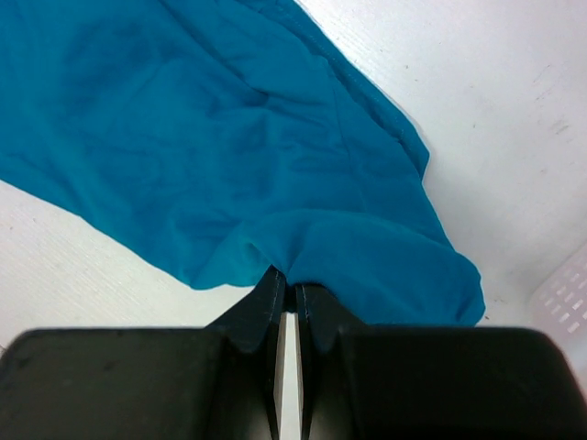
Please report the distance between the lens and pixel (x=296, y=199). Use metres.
Depth: 0.257 metres.

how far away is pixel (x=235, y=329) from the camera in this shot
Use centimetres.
Looks like 7.9 centimetres.

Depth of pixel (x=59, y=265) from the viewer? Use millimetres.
Somewhere near 318 millimetres.

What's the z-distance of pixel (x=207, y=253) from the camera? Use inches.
The depth is 10.8 inches.

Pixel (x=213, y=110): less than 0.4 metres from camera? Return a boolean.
true

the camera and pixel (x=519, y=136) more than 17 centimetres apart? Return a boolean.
true

